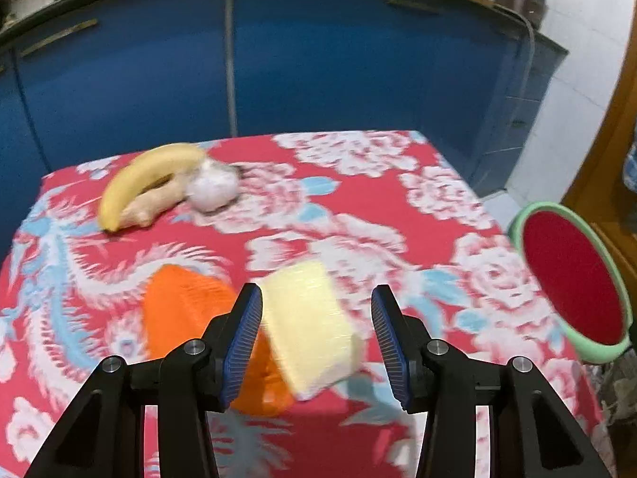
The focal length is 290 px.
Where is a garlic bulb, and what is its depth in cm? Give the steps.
Location: (213, 185)
Opposite edges: (196, 209), (229, 165)
Apparent size = √((229 − 196)² + (209 − 165)²) = 55 px
Actual size ≈ 5.1 cm
Depth = focal length × actual size / apparent size = 290 × 5.1 / 55 = 26.9 cm
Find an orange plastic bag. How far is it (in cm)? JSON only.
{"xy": [179, 302], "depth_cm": 15.6}
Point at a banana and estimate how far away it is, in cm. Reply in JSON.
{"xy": [169, 159], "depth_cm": 27.9}
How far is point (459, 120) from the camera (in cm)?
76.4
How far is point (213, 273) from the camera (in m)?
0.216
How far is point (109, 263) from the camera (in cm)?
20.9
